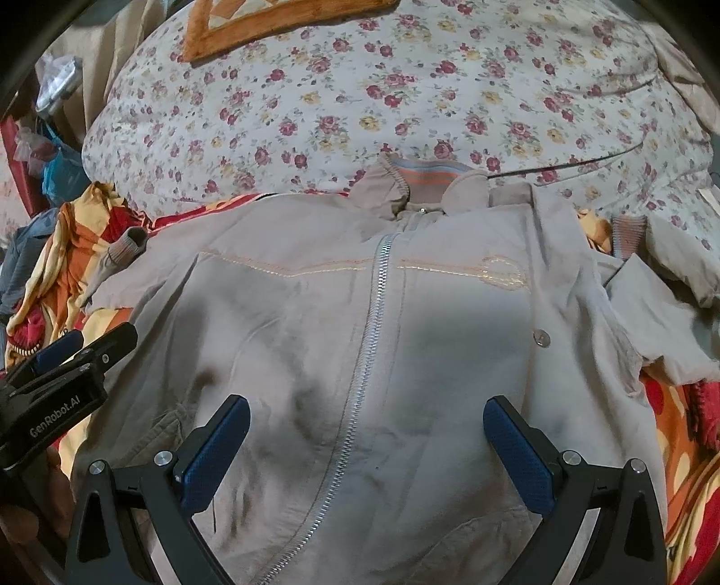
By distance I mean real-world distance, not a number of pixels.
Straight-line distance, the spot at pixel 535,285 to the spot at pixel 529,225: 6.0 centimeters.
The vector from the spot at pixel 315,337 to the spot at pixel 255,138 has a length of 35.0 centimeters.
The spot at pixel 255,138 lies at roughly 33.5 centimeters from the camera.
The depth at the spot at pixel 529,225 is 19.9 centimeters.
The 3D distance between the spot at pixel 254,382 and the spot at pixel 290,124 comes to 35.9 centimeters.
Seen from the camera, the spot at pixel 315,337 lies at a depth of 18.1 centimeters.
Comparing the spot at pixel 290,124 and the spot at pixel 535,285, the smaller distance from the camera belongs to the spot at pixel 535,285.
